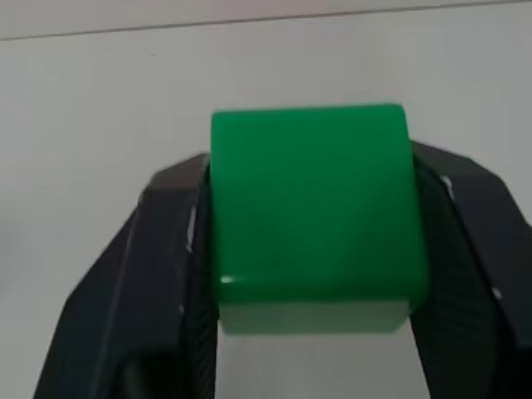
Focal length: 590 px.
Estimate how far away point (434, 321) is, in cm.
7.3
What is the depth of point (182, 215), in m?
0.07
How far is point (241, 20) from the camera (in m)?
0.23
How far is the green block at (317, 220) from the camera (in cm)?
7.8
